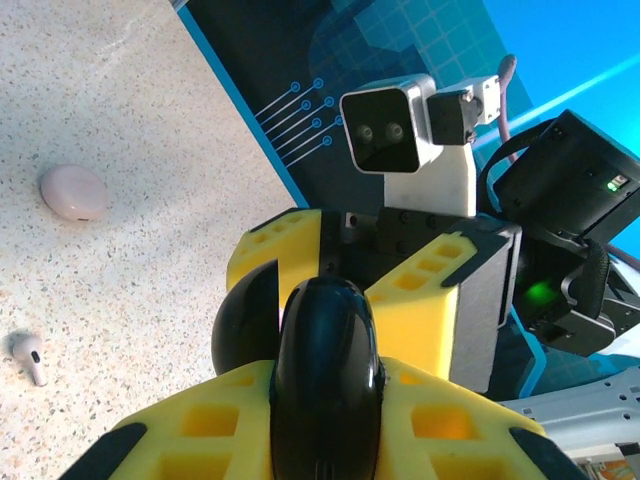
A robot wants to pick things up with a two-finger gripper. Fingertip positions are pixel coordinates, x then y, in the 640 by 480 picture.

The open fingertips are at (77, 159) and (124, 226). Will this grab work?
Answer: No

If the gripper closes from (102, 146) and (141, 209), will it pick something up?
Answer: No

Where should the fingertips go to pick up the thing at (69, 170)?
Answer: [[32, 163], [107, 225]]

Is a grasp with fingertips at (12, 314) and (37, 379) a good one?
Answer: No

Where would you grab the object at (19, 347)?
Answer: [[4, 380], [50, 334]]

